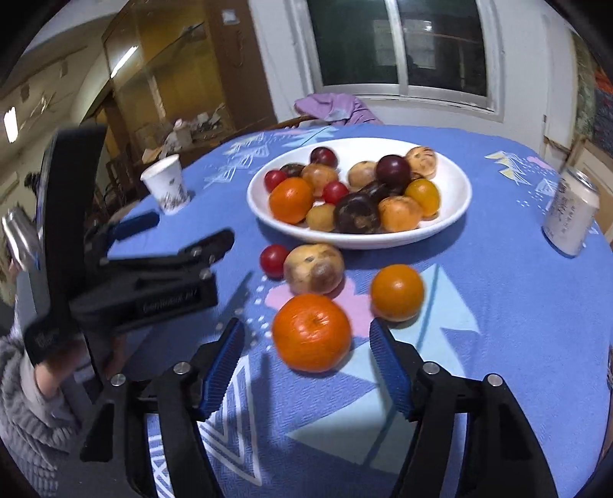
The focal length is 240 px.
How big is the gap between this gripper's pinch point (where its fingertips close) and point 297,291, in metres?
0.05

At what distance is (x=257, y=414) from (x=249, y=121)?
1389mm

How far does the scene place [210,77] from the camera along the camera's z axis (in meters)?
0.86

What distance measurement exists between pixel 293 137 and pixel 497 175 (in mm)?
437

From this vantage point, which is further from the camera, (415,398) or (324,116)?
(324,116)

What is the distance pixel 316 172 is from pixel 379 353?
0.20m

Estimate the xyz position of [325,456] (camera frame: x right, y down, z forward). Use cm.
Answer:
(1.0, 11.0, 9.9)

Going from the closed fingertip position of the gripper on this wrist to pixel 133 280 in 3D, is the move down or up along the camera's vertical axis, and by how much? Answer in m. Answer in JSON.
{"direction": "up", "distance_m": 0.027}

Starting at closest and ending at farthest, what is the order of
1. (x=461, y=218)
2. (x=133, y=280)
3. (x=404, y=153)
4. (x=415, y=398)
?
(x=415, y=398), (x=133, y=280), (x=461, y=218), (x=404, y=153)

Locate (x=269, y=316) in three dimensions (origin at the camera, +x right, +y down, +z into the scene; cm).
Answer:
(-3.0, 4.3, 17.7)

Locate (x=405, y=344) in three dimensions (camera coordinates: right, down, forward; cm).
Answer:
(4.2, 3.6, 9.1)

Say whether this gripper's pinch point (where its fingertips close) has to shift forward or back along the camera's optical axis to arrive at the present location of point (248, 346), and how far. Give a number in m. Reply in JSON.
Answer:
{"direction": "forward", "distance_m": 0.031}

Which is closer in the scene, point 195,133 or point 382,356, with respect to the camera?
point 382,356

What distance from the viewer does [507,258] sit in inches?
6.62

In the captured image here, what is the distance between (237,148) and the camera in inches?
21.05

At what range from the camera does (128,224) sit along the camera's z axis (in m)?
0.17

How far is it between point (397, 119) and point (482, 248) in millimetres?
1248

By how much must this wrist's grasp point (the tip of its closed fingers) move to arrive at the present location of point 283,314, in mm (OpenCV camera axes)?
(-15, -6, 2)

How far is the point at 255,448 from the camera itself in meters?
0.11

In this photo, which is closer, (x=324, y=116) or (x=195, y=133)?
(x=324, y=116)

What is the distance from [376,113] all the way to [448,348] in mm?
1379

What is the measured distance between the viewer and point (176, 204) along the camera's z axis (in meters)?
0.34

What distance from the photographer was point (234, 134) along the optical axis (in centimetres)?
104.8

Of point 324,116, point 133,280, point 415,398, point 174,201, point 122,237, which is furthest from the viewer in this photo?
point 324,116

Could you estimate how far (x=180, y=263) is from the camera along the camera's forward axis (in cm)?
12.0

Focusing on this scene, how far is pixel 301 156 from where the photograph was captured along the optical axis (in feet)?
1.09

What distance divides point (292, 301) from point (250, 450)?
0.10m
